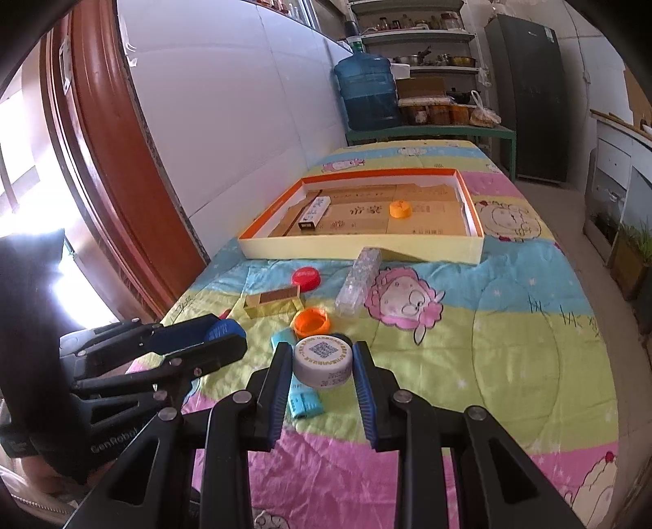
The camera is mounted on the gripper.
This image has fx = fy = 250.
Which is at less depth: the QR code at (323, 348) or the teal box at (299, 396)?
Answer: the QR code
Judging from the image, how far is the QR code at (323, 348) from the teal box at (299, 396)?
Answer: approximately 6.6 cm
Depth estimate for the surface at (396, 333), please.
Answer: approximately 19.5 cm
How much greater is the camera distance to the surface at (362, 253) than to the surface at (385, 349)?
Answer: approximately 6.8 cm
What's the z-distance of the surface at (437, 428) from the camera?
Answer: approximately 6.1 cm
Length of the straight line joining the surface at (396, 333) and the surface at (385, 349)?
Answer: approximately 1.7 cm
